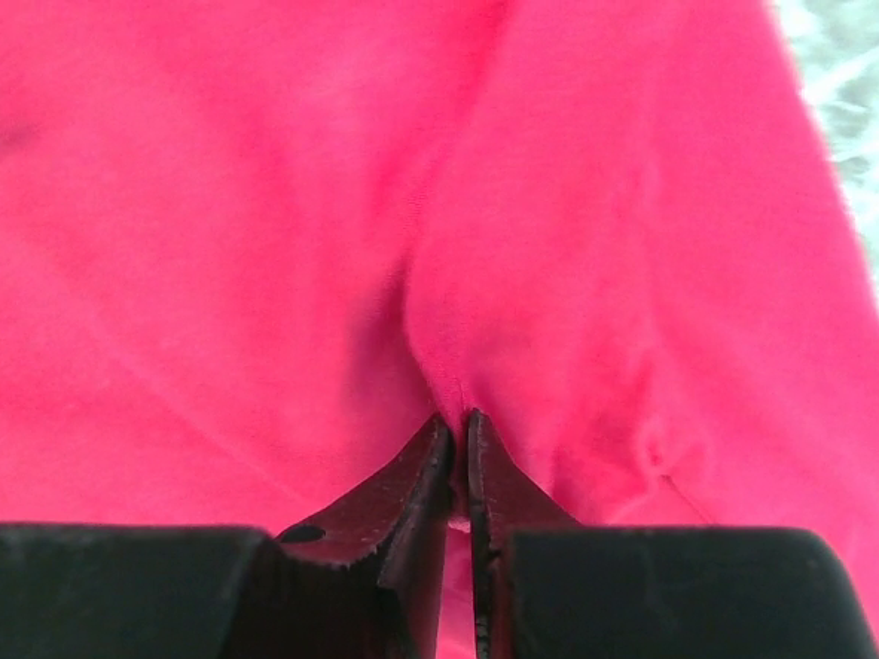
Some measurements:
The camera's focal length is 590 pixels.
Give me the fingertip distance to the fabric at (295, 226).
6.2 centimeters
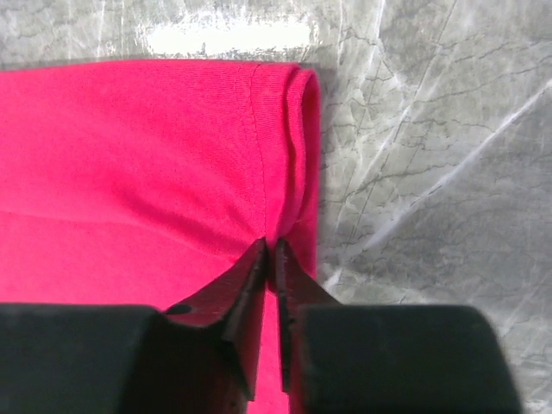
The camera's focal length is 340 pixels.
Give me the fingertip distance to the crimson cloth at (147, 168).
6.9 centimeters
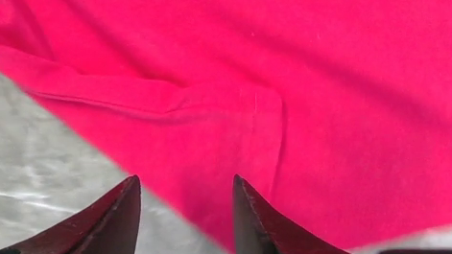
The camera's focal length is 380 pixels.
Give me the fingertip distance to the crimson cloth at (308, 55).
9.2 centimeters
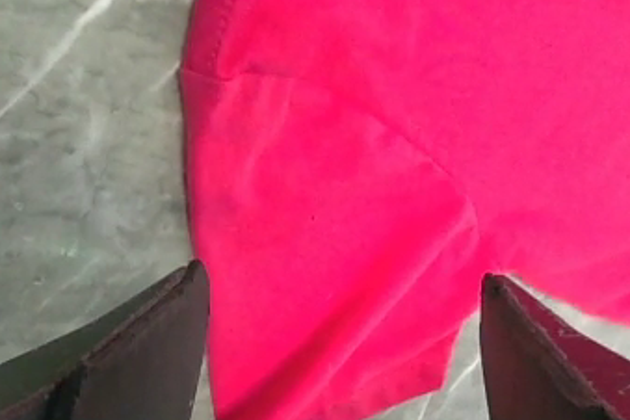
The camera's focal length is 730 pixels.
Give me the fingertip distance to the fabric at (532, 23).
21.8 centimeters
